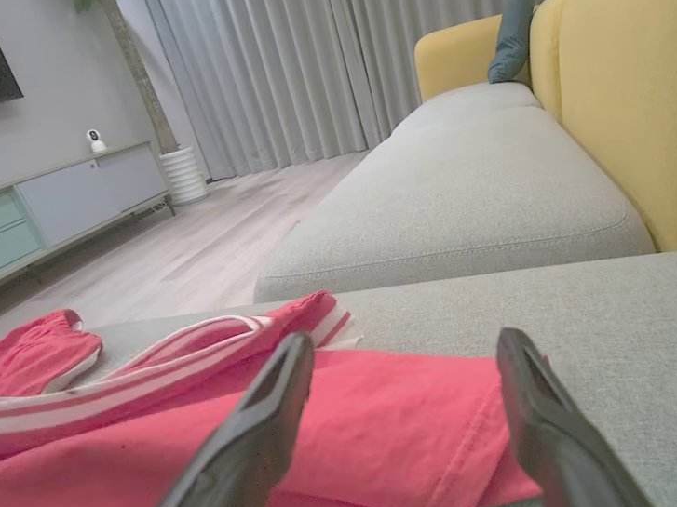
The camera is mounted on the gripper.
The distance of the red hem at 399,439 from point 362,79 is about 3.83 m.
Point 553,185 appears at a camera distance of 0.64 m.
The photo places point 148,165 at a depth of 3.17 m.
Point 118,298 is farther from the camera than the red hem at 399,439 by 1.75 m.
